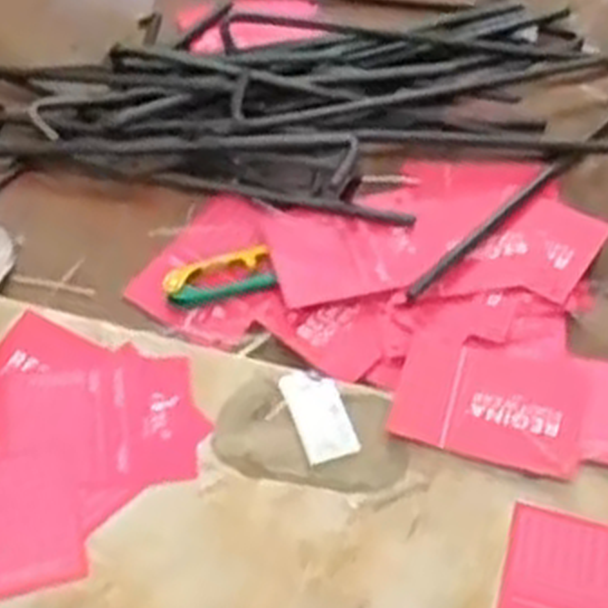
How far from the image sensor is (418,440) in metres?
0.483

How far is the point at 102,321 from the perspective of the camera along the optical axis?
1.676ft

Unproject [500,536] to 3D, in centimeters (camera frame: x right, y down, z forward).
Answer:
(7.4, 8.7, 46.6)

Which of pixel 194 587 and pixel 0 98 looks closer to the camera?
pixel 194 587

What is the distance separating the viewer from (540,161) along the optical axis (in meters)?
0.572

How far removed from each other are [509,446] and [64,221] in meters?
0.222

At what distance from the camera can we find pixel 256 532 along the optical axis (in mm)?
462

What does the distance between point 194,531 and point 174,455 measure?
0.032 metres

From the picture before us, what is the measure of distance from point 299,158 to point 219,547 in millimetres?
178

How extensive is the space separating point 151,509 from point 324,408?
79 millimetres

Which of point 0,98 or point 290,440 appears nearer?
point 290,440

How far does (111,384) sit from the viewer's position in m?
0.491

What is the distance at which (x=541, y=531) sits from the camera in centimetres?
46.8

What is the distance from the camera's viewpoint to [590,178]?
57.2cm

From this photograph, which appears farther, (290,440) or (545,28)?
(545,28)

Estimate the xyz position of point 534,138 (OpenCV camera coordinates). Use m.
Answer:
(0.112, -0.081, 0.583)

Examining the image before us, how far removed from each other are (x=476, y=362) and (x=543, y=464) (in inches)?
2.13

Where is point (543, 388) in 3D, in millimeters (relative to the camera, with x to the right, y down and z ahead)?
(98, 34, 501)

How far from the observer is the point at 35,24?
63.8cm

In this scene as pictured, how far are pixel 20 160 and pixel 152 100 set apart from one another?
0.068m

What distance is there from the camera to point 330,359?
1.682 feet
